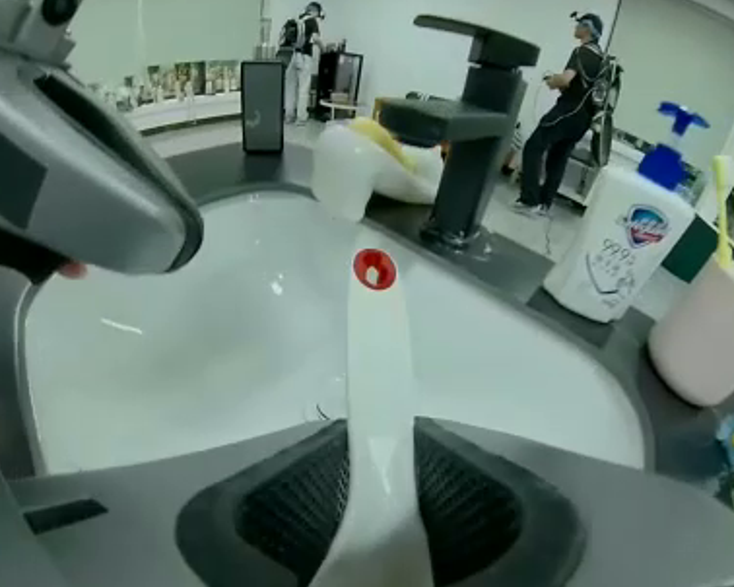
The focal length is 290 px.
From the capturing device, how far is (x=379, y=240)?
0.282 meters

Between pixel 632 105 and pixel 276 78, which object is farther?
pixel 632 105

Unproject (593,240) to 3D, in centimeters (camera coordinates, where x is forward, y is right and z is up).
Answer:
(17.4, 16.2, 3.7)

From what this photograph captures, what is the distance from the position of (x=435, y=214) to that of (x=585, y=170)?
3.169m

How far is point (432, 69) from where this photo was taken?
3062 mm

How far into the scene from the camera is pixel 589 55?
1358 mm

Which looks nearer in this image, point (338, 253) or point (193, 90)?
point (338, 253)

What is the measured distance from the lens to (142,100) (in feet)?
8.320

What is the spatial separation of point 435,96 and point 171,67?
10.834 feet

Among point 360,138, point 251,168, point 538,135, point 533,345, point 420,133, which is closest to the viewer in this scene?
point 420,133

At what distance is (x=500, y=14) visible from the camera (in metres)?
2.241

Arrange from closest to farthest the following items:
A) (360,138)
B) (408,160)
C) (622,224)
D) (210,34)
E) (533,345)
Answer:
(622,224)
(533,345)
(360,138)
(408,160)
(210,34)

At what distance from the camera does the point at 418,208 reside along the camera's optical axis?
1.018 ft

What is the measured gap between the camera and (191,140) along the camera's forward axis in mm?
2639

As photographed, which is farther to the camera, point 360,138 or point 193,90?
point 193,90

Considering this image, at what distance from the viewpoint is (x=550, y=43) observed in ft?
6.959

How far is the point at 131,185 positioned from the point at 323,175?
22.5cm

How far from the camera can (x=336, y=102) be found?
3.118 metres

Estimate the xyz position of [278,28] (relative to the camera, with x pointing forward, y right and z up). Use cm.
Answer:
(317.4, -132.1, 372.0)

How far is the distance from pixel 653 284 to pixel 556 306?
8.125ft

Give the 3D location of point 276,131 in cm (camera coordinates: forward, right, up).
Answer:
(38.2, -13.4, 23.3)

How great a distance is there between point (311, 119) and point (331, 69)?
0.797m

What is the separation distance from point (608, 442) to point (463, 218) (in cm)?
20.4
